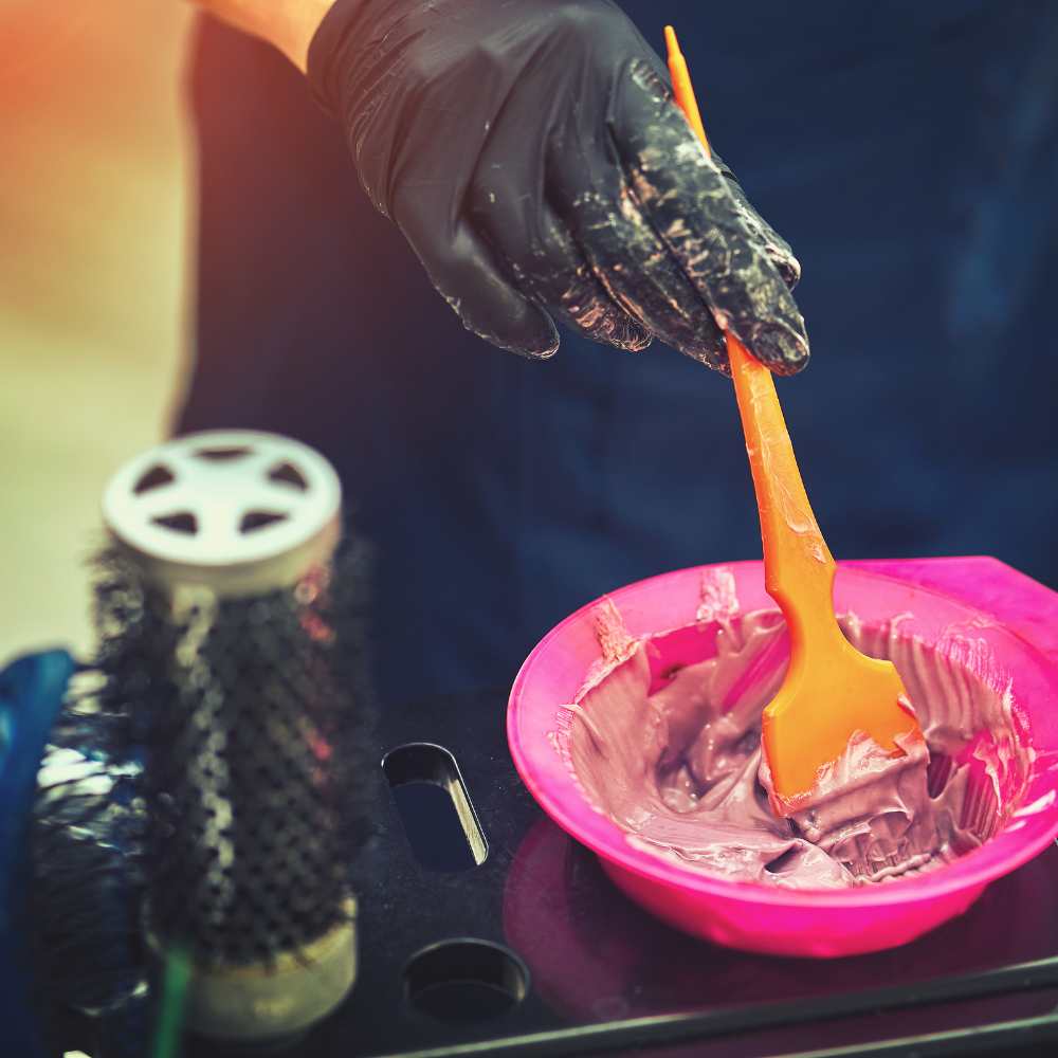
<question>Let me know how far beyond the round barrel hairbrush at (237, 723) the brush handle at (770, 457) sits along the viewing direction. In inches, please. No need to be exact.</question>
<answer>5 in</answer>
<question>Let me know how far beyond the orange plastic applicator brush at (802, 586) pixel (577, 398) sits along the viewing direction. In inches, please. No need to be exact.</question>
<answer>5 in</answer>
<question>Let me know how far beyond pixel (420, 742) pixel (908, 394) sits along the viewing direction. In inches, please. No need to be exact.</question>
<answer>5 in</answer>
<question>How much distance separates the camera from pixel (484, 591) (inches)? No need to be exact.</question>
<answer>25 in</answer>
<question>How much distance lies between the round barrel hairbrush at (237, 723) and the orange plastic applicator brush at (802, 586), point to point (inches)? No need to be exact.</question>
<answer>7 in</answer>
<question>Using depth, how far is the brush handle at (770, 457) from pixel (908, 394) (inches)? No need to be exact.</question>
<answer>6 in</answer>
